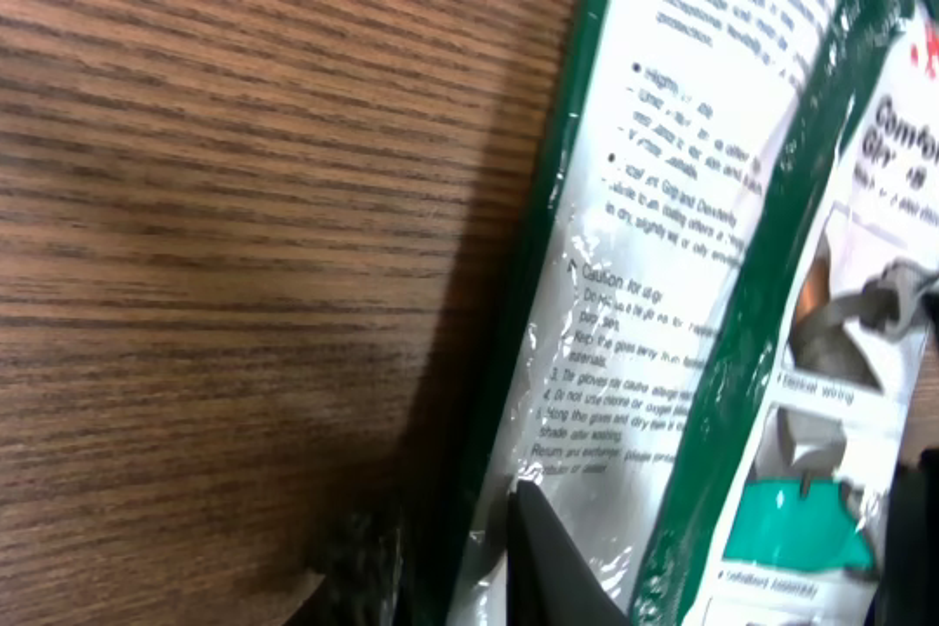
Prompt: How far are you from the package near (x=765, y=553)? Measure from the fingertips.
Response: 8.7 centimeters.

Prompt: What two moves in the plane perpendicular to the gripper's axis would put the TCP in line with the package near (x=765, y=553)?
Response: 7.3 centimeters right, 3.9 centimeters down.

